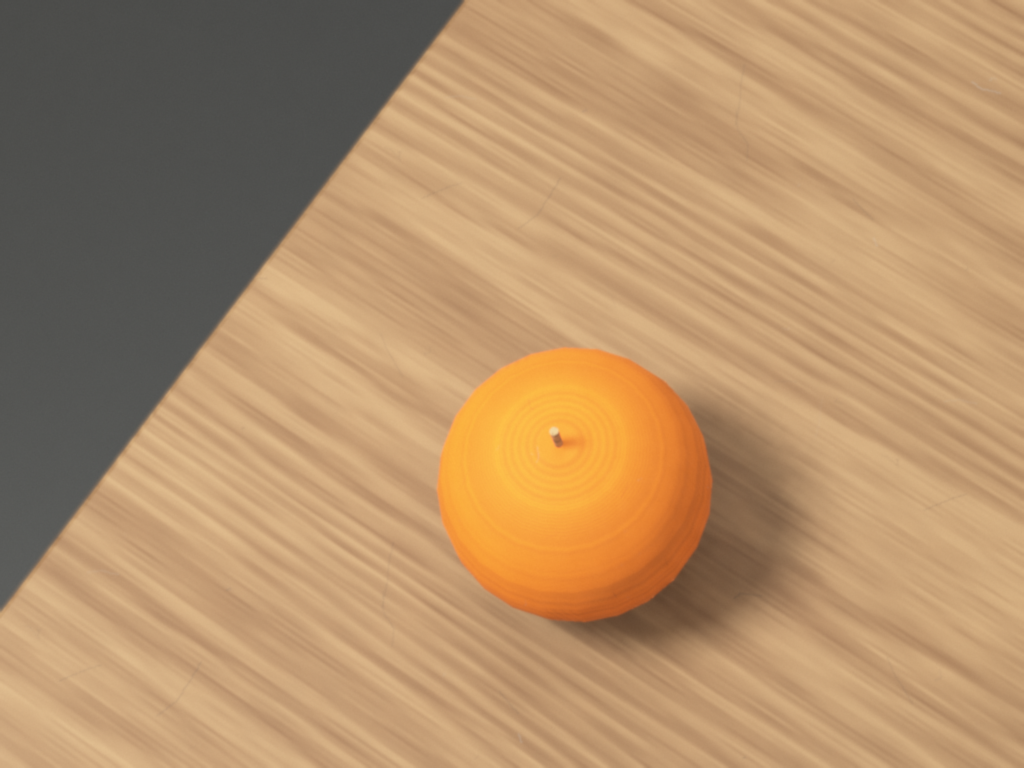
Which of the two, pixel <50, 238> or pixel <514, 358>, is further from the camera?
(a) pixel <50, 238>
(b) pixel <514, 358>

a

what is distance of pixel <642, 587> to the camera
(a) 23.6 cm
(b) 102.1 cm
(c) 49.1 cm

b

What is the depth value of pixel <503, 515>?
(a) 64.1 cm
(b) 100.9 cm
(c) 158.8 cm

b

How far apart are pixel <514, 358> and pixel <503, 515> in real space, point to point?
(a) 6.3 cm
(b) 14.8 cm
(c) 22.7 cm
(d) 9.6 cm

d

